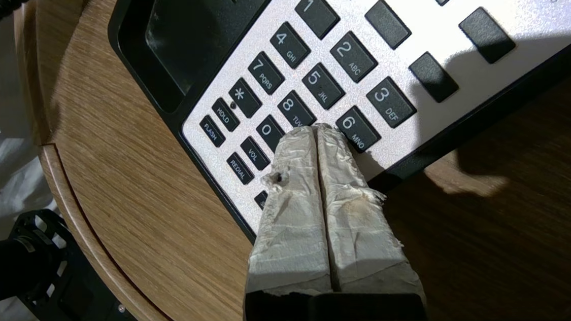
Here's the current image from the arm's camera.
Looking at this photo, what's the depth of the keypad at (x=345, y=59)? Give it in cm. Round it. Format: JSON
=> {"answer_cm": 11}
Checking: how far is pixel (x=425, y=258) from my camera right now? Give it in cm. Round it. Format: JSON
=> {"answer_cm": 15}
Depth reading at pixel (x=295, y=116)? Give it in cm. Round it. Format: JSON
=> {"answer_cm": 12}
What distance is pixel (x=298, y=156) from the camera at? Give it in cm. Round it. Format: JSON
=> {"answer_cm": 10}
Report the depth value at pixel (x=567, y=138). Give it in cm. Round it. Format: JSON
=> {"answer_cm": 12}
8 cm — is pixel (x=462, y=189) closer than that to the camera? Format: JSON
=> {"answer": false}
how far away is pixel (x=451, y=164) from the camera in this shot
Give it in cm. Round it. Format: JSON
=> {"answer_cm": 14}
Depth estimate for pixel (x=228, y=127), please. Give it in cm. Round it. Format: JSON
=> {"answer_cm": 14}
